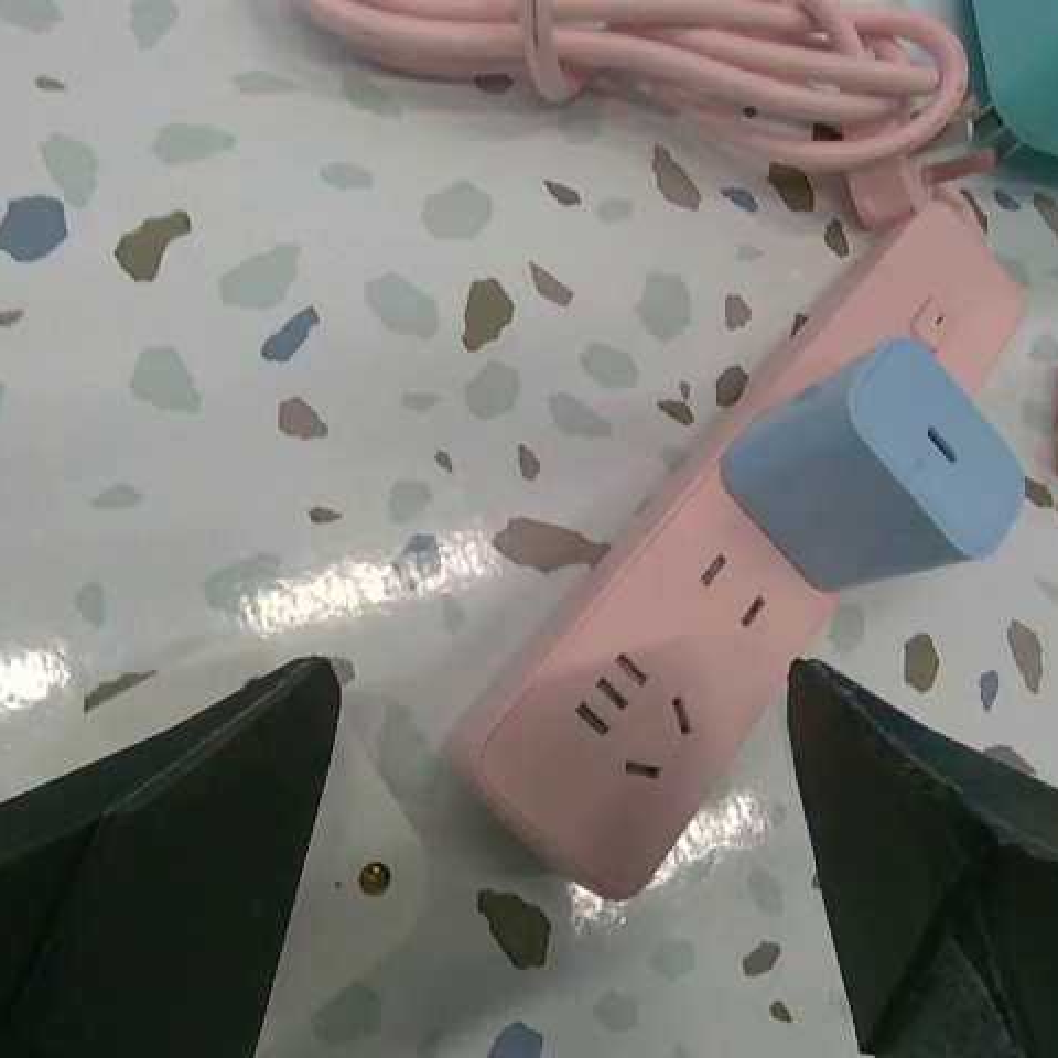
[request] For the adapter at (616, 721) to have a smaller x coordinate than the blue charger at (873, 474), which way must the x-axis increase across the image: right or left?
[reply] Right
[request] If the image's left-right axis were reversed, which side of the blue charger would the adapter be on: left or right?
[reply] Right
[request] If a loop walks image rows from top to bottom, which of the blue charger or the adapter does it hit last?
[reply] The adapter
